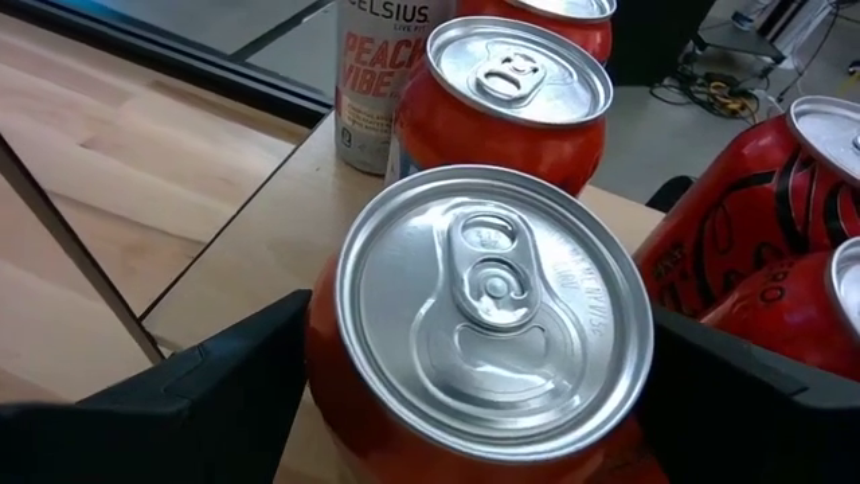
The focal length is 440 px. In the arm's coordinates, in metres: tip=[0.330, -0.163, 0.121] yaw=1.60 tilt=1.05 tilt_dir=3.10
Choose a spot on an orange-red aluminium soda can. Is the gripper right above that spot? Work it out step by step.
Orange-red aluminium soda can: pixel (491, 316)
Going straight down, the gripper lands at: (470, 312)
Offset right in the image ≈ -0.005 m (as if seen from straight overhead; perspective puts the point's pixel right of the landing spot)
Offset up in the image ≈ -0.020 m
Image right, in the arm's axes = (cos(yaw), sin(yaw)) = (cos(1.60), sin(1.60)) = (-0.029, 1.000)
Image up, in the arm's axes = (-sin(yaw), cos(yaw)) = (-1.000, -0.029)
Move = offset right * image right + offset up * image up = -0.005 * (-0.029, 1.000) + (-0.020) * (-1.000, -0.029) = (0.020, -0.004) m
New position = tip + move = (0.330, -0.163) + (0.020, -0.004) = (0.350, -0.167) m
Length of the move = sqrt(0.020^2 + (-0.004)^2) = 0.02040 m
Lined up (within 0.02 m)? 0.02040 >= 0.02, so no
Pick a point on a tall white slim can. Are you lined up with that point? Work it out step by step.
Tall white slim can: pixel (378, 73)
Going straight down, the gripper lands at: (470, 312)
Offset right in the image ≈ -0.033 m
Offset up in the image ≈ 0.135 m
Image right, in the arm's axes = (cos(yaw), sin(yaw)) = (cos(1.60), sin(1.60)) = (-0.029, 1.000)
Image up, in the arm's axes = (-sin(yaw), cos(yaw)) = (-1.000, -0.029)
Move = offset right * image right + offset up * image up = -0.033 * (-0.029, 1.000) + 0.135 * (-1.000, -0.029) = (-0.134, -0.037) m
New position = tip + move = (0.330, -0.163) + (-0.134, -0.037) = (0.196, -0.200) m
Length of the move = sqrt((-0.134)^2 + (-0.037)^2) = 0.139 m
Lined up (within 0.02 m)? 0.139 >= 0.02, so no
